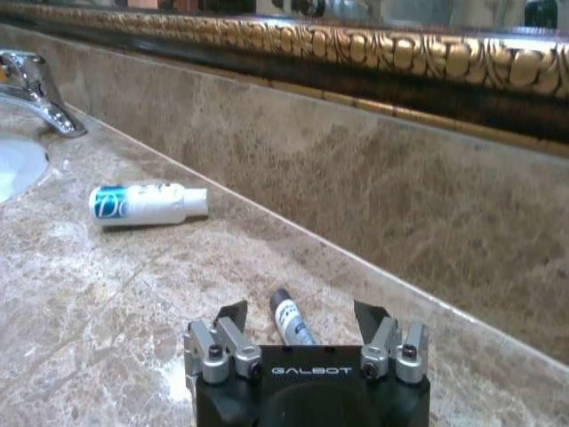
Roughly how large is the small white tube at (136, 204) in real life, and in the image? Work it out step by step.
Real size ≈ 14.0 cm
Edges: (89, 207), (207, 202)
Size in the image = √((207 - 89)² + (207 - 202)²) = 118 px
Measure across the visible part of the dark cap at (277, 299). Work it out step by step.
Real size ≈ 1.8 cm
Edges: (270, 306), (286, 292)
Size in the image = √((286 - 270)² + (306 - 292)²) = 21 px
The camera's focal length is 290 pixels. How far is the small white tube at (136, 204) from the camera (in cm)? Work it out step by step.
Depth = focal length · real size / size in the image = 290 · 14.0 / 118 = 34.4 cm
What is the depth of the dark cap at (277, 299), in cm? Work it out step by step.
Depth = focal length · real size / size in the image = 290 · 1.8 / 21 = 24.9 cm
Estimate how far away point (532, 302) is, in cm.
22.0
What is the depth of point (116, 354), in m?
0.243
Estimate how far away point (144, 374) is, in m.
0.230
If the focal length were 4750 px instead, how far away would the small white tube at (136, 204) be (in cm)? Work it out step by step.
Depth = focal length · real size / size in the image = 4750 · 14.0 / 118 = 563.6 cm
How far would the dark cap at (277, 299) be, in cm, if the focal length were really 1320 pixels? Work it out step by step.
Depth = focal length · real size / size in the image = 1320 · 1.8 / 21 = 113.1 cm
